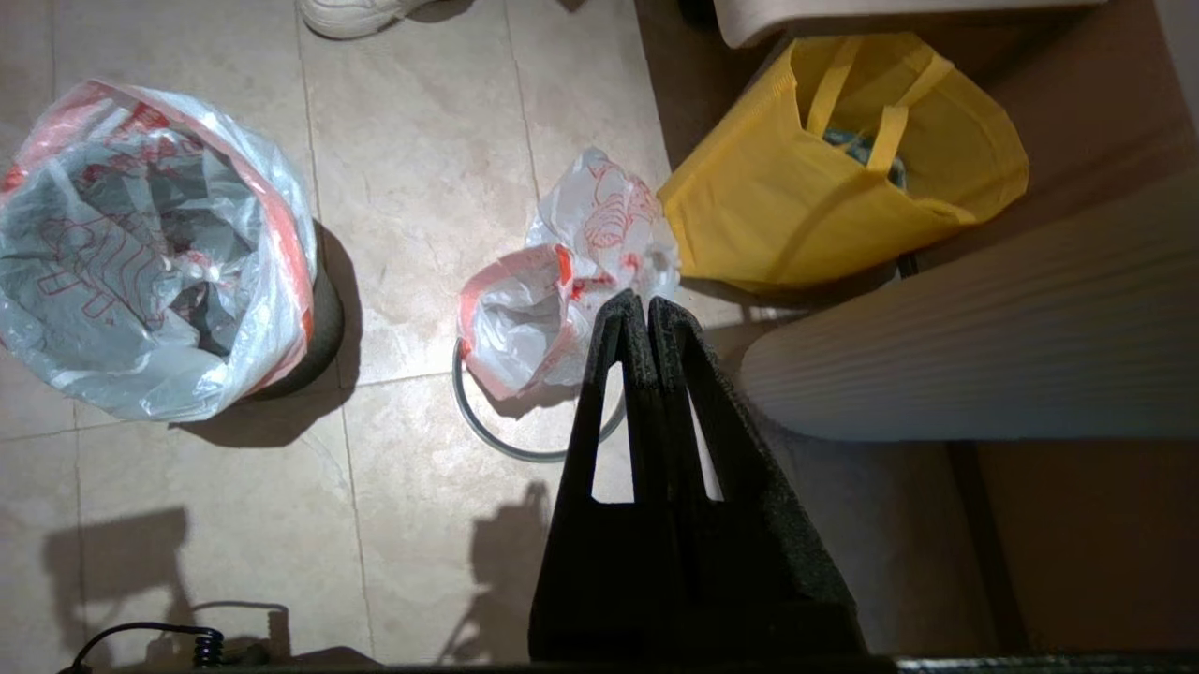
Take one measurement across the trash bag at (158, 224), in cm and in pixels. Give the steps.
Real size ~ 29.3 cm
Opposite edges: (158, 91), (158, 419)
Size in the image = 419 - 91 = 328 px
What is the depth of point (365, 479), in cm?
78.4
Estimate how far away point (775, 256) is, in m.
0.752
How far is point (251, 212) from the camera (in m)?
0.606
